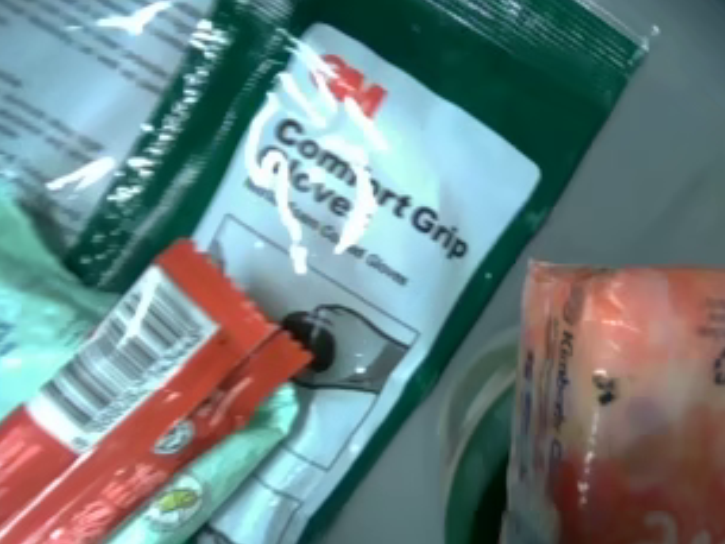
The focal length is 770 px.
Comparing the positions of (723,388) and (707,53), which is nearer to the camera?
(723,388)

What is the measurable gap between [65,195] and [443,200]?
0.265ft

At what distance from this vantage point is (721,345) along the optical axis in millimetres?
80

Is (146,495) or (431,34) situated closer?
(146,495)

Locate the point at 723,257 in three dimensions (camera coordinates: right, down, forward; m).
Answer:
(0.090, -0.004, 0.181)

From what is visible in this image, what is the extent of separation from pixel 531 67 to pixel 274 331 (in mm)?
87

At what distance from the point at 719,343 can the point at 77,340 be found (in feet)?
0.388

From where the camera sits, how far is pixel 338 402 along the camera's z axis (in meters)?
0.176

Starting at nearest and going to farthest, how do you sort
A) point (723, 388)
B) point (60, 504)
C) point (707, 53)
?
1. point (723, 388)
2. point (60, 504)
3. point (707, 53)

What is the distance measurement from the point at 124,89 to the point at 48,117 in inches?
0.65

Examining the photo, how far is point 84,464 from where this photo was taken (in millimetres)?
145

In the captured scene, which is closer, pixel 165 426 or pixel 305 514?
pixel 165 426

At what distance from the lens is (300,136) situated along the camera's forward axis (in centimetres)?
18.0

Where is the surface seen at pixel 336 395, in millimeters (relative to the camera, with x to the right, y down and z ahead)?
(-5, 28, 176)

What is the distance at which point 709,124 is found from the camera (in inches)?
7.10

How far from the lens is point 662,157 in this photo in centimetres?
18.2

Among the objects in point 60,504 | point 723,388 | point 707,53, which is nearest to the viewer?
point 723,388

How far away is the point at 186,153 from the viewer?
181mm

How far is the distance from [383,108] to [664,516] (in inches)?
4.80

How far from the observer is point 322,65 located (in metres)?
0.181

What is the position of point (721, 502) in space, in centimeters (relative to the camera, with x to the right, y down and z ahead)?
(4.0, 2.6, 8.0)

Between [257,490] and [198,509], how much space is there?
16mm

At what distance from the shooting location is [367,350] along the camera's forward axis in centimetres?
17.8
